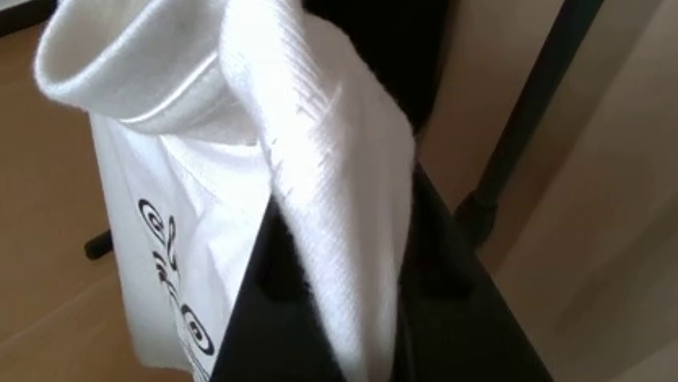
[request] Am I right that the surface at [17, 5] is closer to the camera than the surface at [31, 264], or not?
[reply] nope
[request] Am I right that the surface at [44, 257] is closer to the camera than the surface at [446, 56], or not?
[reply] nope
[request] Am I right that the surface at [612, 334] is closer to the camera than the surface at [83, 186], or not?
[reply] yep
[request] How far does the camera sit from the surface at [30, 247] (m)?
[reply] 1.27 m
[request] Please compute the straight-line distance between the surface at [446, 56] and the surface at [83, 186]. (in m)
[reply] 1.12 m
[request] Roughly how far is the surface at [30, 247] from the surface at [44, 257] in the actual scene (m)?
[reply] 0.05 m
